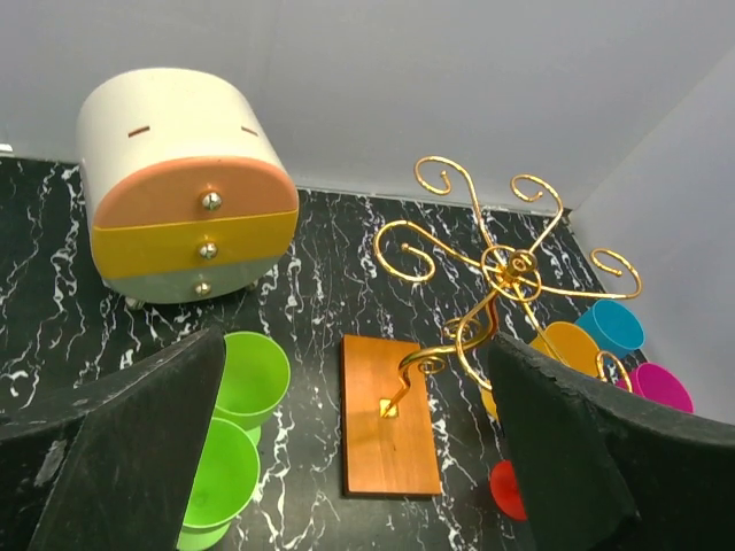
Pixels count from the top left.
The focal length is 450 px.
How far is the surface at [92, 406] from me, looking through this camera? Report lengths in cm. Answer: The camera is 8.1 centimetres from the surface at [92, 406].
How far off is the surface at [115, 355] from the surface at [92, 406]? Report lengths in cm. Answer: Roughly 53.0 centimetres.
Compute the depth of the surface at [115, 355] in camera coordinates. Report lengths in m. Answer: I'd say 0.543 metres.
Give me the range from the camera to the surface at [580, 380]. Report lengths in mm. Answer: I'd say 97 millimetres.
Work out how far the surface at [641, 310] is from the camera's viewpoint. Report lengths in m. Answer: Estimated at 0.920 metres.
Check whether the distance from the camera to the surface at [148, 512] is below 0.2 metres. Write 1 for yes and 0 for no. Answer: 1
